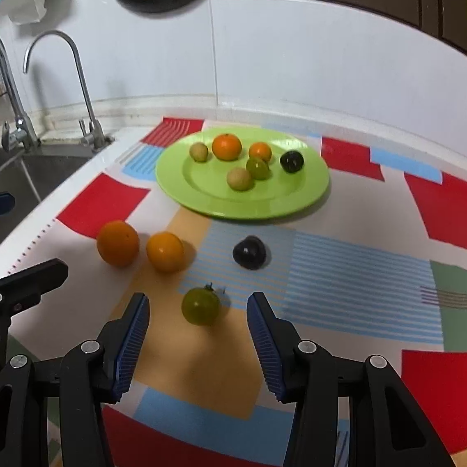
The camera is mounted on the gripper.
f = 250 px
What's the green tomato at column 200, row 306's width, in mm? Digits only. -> 29
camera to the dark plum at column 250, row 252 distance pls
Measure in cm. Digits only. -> 19.8
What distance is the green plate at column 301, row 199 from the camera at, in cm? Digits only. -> 24.5
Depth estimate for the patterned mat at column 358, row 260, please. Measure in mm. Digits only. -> 203
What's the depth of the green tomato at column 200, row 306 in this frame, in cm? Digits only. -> 16.5
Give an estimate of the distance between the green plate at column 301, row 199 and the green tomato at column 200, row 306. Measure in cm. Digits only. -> 15.5
